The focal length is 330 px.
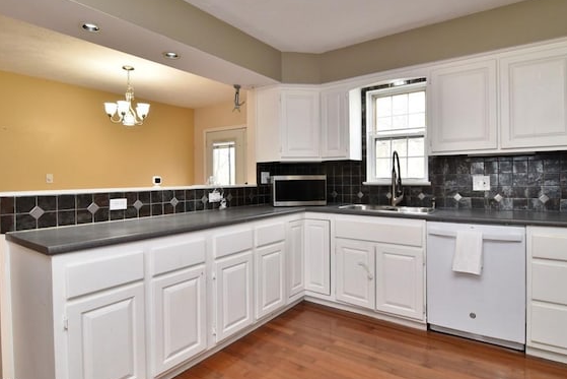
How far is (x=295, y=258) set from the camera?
9.62 ft

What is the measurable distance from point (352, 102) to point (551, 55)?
153 cm

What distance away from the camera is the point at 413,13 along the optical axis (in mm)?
2533

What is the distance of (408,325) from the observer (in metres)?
2.58

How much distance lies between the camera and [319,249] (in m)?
2.96

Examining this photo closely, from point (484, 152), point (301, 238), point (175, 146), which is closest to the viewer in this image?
point (484, 152)

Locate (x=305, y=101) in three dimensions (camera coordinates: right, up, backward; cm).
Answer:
(23, 90, -333)

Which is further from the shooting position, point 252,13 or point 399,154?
point 399,154

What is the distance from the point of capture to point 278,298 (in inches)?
107

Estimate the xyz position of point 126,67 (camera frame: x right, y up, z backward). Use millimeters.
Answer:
(-1789, 1389, -3761)

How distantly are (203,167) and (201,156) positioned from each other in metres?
0.20

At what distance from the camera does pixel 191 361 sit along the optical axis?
2.09 m

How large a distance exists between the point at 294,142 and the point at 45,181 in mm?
3228

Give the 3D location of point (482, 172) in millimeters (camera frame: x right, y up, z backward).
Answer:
(1645, 144, -2707)

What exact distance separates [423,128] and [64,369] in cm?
307

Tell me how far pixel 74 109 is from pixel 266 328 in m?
3.91

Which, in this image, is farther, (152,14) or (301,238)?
(301,238)

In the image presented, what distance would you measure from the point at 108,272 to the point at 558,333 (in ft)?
8.51

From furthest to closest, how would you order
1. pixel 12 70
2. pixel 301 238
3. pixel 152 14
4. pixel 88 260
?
1. pixel 12 70
2. pixel 301 238
3. pixel 152 14
4. pixel 88 260

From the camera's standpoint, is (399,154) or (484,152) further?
(399,154)

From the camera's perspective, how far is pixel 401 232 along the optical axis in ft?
8.25

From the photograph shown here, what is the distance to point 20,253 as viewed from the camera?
1.69 meters

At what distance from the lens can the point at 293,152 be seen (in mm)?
3313
